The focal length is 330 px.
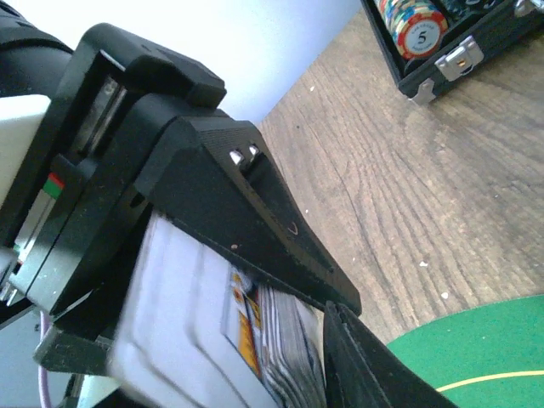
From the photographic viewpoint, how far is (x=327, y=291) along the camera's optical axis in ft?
0.327

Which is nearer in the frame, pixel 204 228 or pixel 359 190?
pixel 204 228

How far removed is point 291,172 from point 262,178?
288mm

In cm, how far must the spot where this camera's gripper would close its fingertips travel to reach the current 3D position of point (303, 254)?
2.1

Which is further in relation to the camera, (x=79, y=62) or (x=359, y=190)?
(x=359, y=190)

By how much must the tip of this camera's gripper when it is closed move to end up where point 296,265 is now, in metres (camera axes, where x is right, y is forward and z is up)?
(0.006, -0.002, 0.017)

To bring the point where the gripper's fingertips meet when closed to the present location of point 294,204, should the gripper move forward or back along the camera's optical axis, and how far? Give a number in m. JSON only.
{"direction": "forward", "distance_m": 0.030}

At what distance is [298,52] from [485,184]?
40.5 centimetres

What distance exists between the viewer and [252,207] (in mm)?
84

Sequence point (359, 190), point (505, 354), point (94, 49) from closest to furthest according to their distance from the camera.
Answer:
point (94, 49) → point (505, 354) → point (359, 190)

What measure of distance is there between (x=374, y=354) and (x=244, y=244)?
0.132ft

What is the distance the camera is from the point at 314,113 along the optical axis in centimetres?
42.4

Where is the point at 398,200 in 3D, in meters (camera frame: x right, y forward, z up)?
(0.106, 0.274, 0.003)

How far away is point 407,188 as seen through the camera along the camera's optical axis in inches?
10.66

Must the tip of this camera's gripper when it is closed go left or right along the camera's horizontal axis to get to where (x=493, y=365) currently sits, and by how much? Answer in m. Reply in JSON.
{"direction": "right", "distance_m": 0.121}

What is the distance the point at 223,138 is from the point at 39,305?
0.070 meters

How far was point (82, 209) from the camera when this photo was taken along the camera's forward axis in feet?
0.269

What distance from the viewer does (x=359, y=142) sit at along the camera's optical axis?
337 millimetres

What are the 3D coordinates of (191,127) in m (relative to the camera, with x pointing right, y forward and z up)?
(-0.018, 0.077, 0.018)

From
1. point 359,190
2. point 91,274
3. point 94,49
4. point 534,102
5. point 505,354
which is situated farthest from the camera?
point 359,190

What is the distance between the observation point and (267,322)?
0.275 feet

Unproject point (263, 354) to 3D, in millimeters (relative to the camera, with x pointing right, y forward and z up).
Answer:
(-2, 76, -35)

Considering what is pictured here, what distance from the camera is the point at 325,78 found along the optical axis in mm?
436

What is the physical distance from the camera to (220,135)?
9.2 centimetres

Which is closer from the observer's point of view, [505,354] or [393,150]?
[505,354]

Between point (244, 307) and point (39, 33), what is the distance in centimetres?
10.8

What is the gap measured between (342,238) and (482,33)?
18.8 cm
